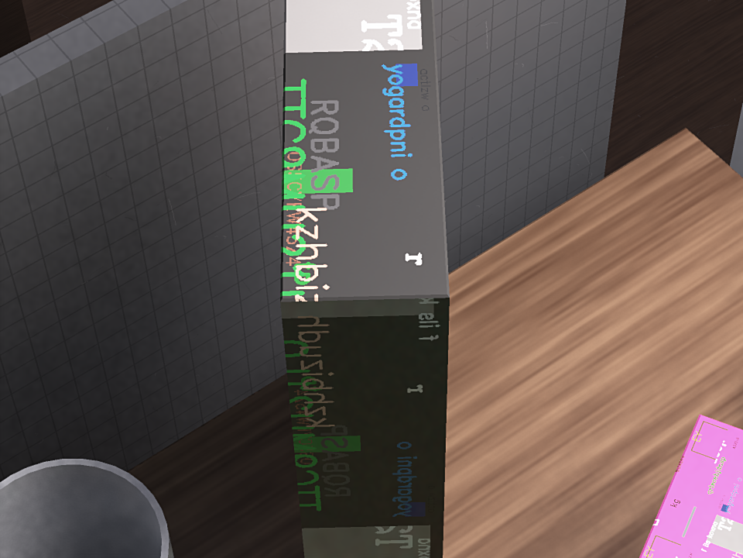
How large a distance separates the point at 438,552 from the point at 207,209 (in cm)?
27.2

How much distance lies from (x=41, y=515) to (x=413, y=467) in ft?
0.724

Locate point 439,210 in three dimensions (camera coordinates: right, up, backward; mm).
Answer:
(23, 23, -622)

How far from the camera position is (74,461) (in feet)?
2.640

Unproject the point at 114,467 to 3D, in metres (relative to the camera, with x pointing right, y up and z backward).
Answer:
(-0.110, -0.081, -0.803)

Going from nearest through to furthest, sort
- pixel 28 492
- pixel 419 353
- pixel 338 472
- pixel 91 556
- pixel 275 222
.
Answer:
pixel 419 353 < pixel 338 472 < pixel 28 492 < pixel 91 556 < pixel 275 222

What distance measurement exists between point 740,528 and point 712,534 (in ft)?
0.039

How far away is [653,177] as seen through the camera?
40.53 inches

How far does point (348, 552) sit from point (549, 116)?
424 mm

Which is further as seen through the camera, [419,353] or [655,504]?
[655,504]

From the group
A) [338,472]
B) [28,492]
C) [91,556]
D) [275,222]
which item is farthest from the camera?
[275,222]

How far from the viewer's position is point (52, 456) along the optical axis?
1000mm

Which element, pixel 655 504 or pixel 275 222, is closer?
pixel 655 504

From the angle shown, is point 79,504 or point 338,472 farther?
point 79,504

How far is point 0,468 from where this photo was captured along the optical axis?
3.208ft

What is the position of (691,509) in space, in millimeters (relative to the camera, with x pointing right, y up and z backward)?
(130, -94, -762)

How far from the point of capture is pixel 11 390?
3.078ft

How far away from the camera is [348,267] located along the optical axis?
1.996 ft

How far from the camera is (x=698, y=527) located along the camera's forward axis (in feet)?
2.483

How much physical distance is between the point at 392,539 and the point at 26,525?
0.626 feet

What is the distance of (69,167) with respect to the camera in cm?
85.3

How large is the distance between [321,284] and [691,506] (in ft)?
0.767

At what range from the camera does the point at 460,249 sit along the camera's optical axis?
1.128 metres
